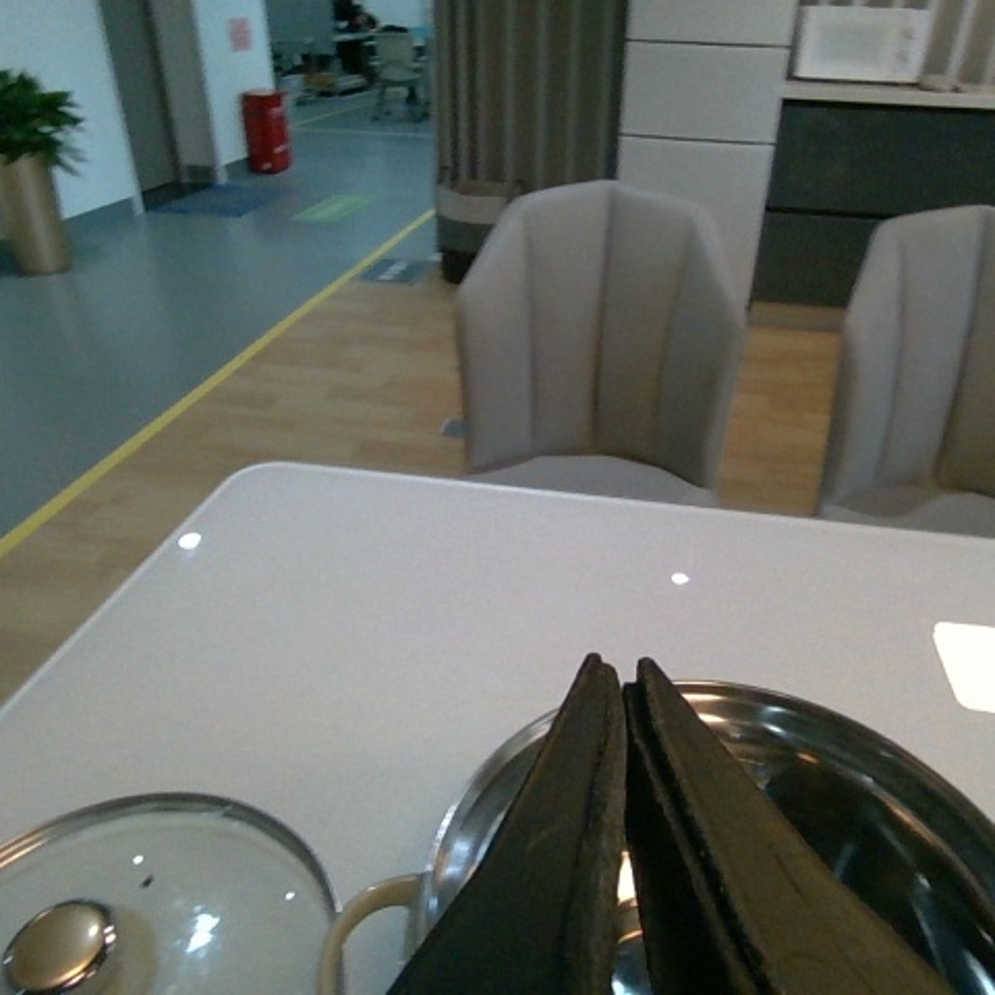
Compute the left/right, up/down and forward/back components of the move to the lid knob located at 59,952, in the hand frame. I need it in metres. left: 0.222 m, down: 0.281 m, forward: 0.137 m
